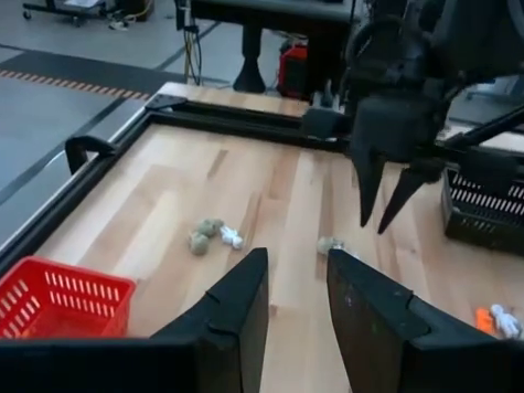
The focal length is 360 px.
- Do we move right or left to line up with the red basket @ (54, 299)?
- Pretty sure it's left.
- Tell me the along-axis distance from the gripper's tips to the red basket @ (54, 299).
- The red basket @ (54, 299): 0.193 metres.
